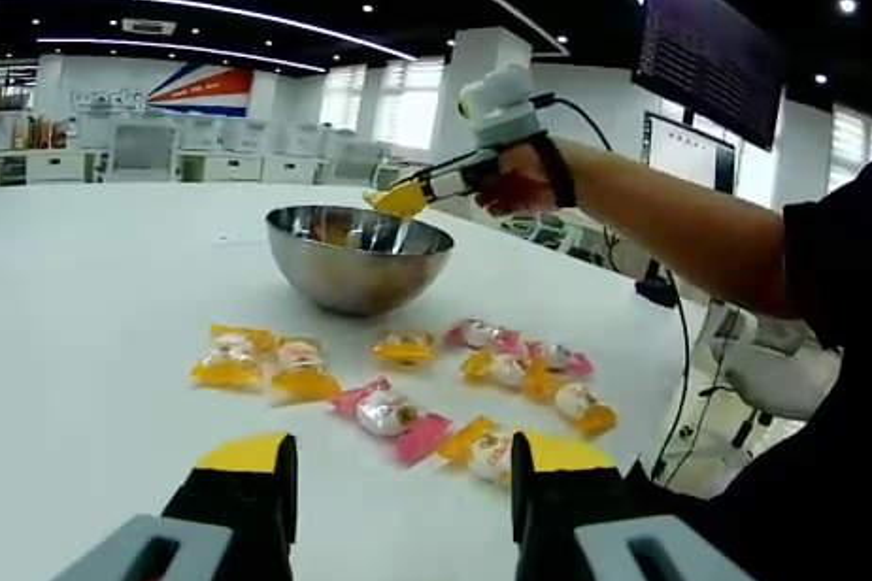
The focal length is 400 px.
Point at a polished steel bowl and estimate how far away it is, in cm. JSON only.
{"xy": [361, 263], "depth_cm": 33.2}
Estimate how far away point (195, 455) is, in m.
0.182
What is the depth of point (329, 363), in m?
0.314
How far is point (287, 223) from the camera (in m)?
0.437
